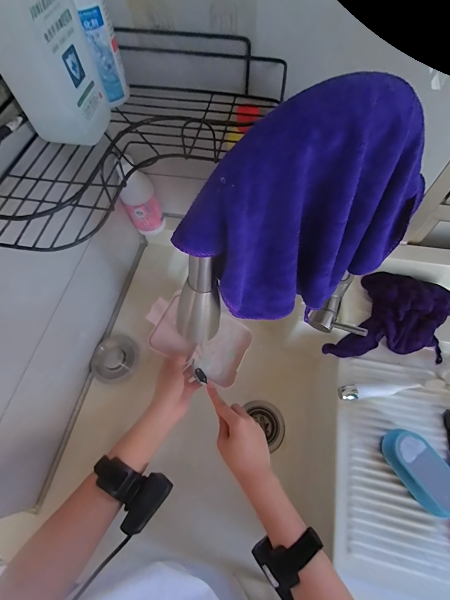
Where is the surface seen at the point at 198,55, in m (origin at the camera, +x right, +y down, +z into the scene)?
(-0.031, -0.291, 0.338)

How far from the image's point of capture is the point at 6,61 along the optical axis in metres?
0.252

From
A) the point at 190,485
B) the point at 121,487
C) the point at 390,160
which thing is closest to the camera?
the point at 390,160

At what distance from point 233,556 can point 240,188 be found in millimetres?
629

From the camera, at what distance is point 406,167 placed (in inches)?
9.29

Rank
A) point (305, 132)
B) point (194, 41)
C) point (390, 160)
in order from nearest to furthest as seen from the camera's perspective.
point (305, 132)
point (390, 160)
point (194, 41)

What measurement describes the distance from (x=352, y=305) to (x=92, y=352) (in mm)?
494

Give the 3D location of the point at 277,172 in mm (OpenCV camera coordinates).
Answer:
(33, -79, 177)

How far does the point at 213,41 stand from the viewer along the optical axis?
1.065 feet

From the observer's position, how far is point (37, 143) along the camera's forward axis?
1.081ft

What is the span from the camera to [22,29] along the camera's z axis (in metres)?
0.230

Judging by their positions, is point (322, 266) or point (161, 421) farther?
point (161, 421)

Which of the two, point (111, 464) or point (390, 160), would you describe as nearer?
point (390, 160)

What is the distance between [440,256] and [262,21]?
47.4cm

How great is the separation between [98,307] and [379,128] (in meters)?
0.473

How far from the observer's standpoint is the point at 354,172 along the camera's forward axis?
195 mm

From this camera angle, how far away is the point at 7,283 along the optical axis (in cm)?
32.7

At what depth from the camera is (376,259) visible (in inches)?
12.74

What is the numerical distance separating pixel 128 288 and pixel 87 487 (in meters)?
0.343

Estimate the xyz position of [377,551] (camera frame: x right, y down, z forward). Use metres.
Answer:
(0.206, 0.340, 0.385)

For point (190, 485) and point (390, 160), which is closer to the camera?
point (390, 160)

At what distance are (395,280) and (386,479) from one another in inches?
12.85

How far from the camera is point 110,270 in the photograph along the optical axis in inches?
20.88
